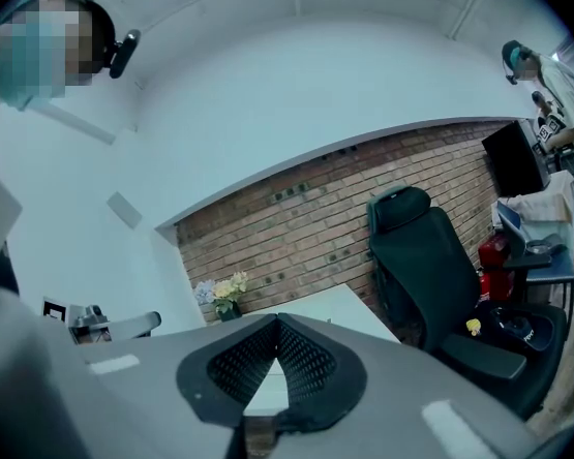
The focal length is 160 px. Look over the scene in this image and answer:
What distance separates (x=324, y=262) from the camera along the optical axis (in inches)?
31.05

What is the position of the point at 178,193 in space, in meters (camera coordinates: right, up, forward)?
(-0.597, 0.204, 0.742)

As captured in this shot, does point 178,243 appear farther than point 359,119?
Yes

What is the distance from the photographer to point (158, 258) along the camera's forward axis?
715 millimetres

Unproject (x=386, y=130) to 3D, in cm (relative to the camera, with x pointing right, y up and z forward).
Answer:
(53.6, 53.1, 69.1)

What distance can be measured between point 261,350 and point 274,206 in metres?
0.792

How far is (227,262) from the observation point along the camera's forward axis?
0.845 metres

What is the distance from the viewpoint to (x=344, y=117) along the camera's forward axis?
687 mm

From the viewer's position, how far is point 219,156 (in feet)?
2.402

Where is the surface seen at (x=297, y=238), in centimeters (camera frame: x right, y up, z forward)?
(5.5, -4.6, 81.4)

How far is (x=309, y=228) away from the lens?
811 mm

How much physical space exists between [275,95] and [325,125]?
345 millimetres

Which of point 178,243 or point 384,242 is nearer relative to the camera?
point 384,242

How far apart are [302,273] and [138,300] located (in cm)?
91.3

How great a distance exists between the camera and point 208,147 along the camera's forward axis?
0.742 m

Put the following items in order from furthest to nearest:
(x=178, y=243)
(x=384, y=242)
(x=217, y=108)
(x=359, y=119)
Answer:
(x=178, y=243), (x=217, y=108), (x=359, y=119), (x=384, y=242)

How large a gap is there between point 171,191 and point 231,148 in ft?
1.388

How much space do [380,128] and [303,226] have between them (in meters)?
0.657

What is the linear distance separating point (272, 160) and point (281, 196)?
20.3 centimetres

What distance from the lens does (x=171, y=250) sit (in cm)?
82.2

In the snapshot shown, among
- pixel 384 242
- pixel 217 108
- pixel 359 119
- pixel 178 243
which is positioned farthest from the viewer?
pixel 178 243

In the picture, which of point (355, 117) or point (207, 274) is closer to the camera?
point (355, 117)

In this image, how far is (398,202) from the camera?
2.167ft
